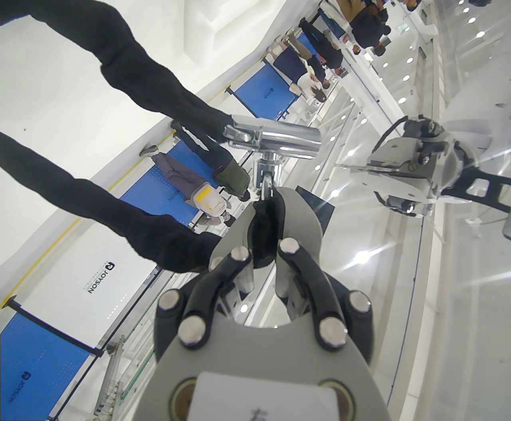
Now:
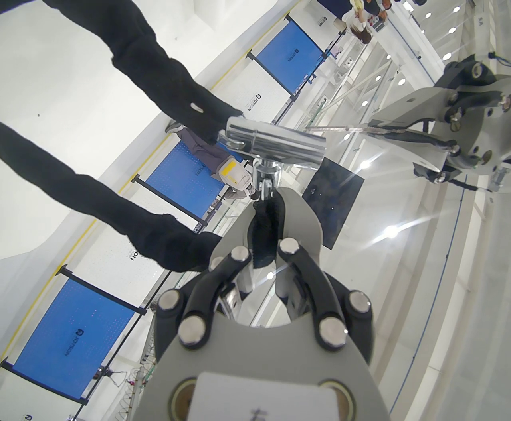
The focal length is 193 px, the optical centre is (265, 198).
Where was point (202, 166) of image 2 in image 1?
[176, 192]
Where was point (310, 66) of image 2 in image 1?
[284, 104]
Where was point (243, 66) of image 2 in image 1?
[222, 99]
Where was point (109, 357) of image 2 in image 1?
[59, 407]
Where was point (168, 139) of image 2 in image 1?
[141, 163]
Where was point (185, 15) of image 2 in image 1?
[174, 50]
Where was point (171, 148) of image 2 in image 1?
[144, 171]
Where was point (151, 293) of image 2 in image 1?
[109, 333]
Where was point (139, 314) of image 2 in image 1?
[94, 356]
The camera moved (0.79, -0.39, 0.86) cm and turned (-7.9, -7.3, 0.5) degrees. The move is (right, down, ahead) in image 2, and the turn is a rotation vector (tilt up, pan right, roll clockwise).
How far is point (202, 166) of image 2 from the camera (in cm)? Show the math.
In image 1: (176, 192)
Lens distortion: small
With the camera's turn undone = (176, 192) rotated by (7.9, 7.3, -0.5) degrees = (203, 167)
Disparity in x = 203 − 202 = 1 px, too small to triangulate
Estimated depth ≈ 289.7 cm
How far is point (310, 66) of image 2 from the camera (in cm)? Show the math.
In image 1: (284, 104)
Lens distortion: small
With the camera's turn undone = (284, 104) rotated by (7.9, 7.3, -0.5) degrees = (311, 66)
Disparity in x = 311 − 310 = 1 px, too small to triangulate
Estimated depth ≈ 365.6 cm
